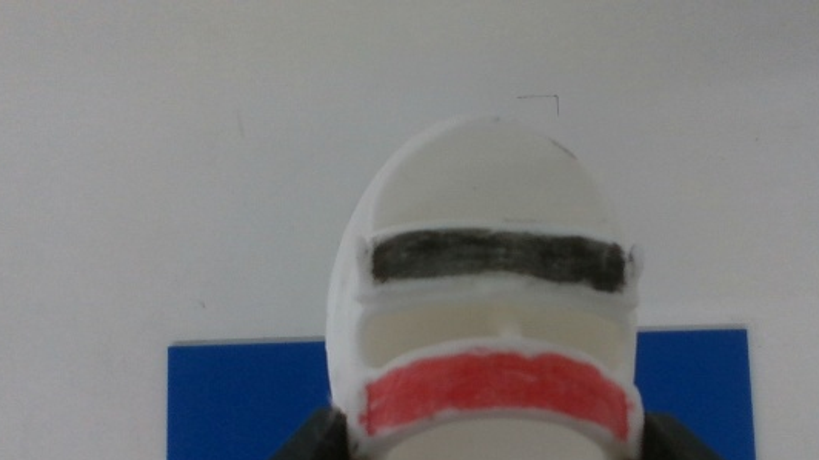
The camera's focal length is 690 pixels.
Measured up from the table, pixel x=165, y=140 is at 0.0 cm.
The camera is 23.9 cm above the table.
